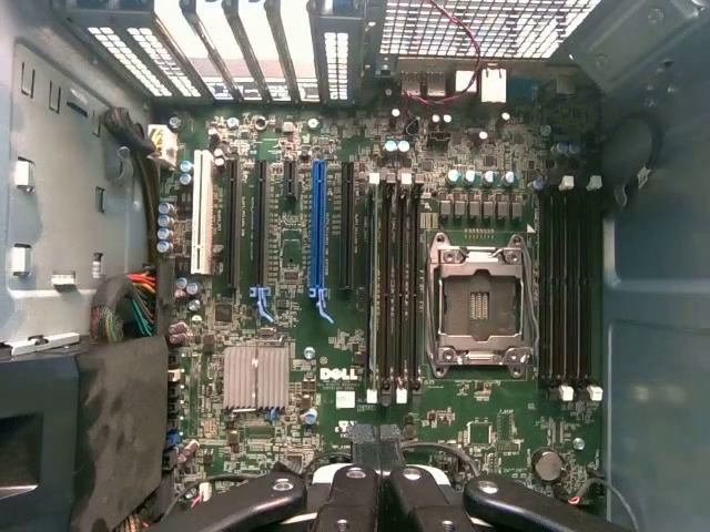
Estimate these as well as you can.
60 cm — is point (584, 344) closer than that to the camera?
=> Yes.
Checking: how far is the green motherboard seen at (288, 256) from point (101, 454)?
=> 16.5 cm.
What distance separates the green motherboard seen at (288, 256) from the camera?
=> 31.8 cm.
